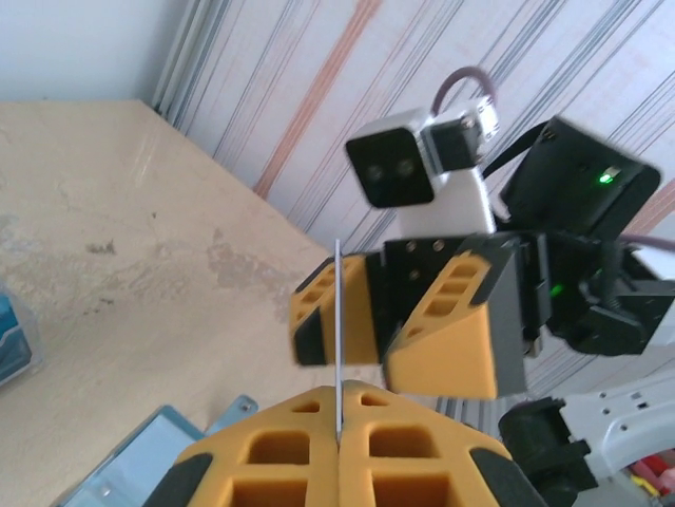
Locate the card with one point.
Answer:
[338, 317]

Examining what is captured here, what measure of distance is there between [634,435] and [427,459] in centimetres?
42.4

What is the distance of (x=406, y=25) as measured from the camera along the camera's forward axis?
24.87 inches

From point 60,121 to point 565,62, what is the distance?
718 millimetres

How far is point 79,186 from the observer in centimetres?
49.9

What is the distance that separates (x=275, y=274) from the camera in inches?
23.13

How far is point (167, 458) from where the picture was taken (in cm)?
32.0

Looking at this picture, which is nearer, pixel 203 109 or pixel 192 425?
pixel 192 425

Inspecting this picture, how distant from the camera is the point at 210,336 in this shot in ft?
1.449

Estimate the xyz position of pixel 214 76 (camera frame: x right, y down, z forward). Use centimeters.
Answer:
(-22.1, -32.4, 76.1)

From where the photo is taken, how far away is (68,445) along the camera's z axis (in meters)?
0.297

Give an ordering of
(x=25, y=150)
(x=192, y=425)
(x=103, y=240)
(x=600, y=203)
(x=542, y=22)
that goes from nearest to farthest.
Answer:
1. (x=600, y=203)
2. (x=192, y=425)
3. (x=103, y=240)
4. (x=25, y=150)
5. (x=542, y=22)

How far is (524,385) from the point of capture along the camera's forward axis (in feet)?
0.538

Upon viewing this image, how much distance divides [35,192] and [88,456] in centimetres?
30.6

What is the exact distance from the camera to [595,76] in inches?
22.38

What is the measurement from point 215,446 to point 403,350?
85mm

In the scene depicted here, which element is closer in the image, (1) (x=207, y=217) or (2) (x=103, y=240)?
(2) (x=103, y=240)

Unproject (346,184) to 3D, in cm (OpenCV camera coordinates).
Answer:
(2.4, -11.9, 74.1)
